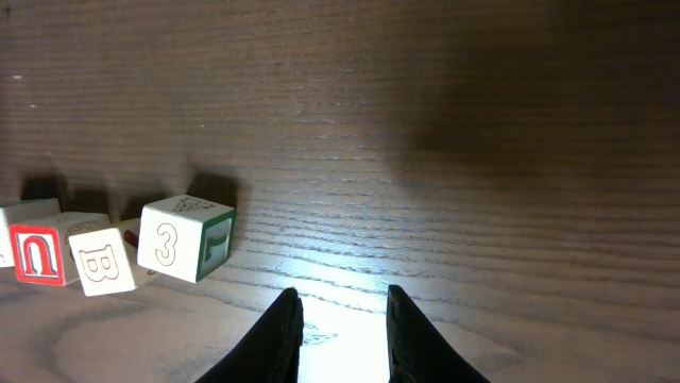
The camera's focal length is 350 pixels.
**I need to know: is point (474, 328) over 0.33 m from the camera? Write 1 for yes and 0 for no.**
0

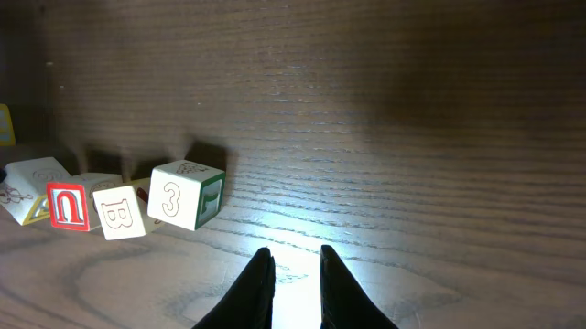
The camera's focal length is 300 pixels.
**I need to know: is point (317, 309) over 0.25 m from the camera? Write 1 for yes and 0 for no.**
0

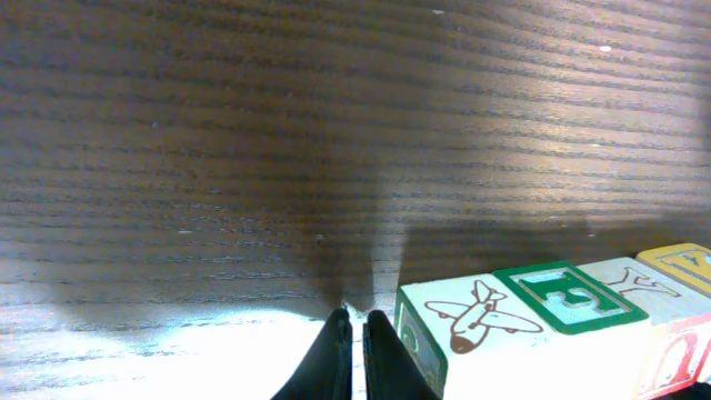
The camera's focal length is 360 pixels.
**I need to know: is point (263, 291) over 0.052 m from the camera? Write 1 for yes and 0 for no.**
1

